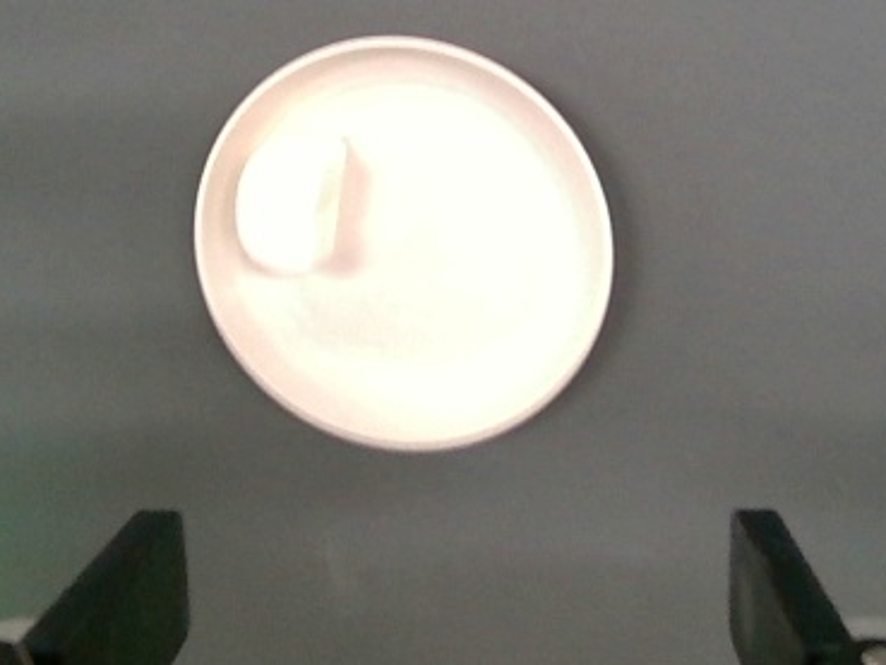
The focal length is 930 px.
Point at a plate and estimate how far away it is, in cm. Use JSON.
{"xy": [450, 334], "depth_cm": 44.9}
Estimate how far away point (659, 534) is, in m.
0.476
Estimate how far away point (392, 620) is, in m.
0.501
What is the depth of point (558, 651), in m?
0.496
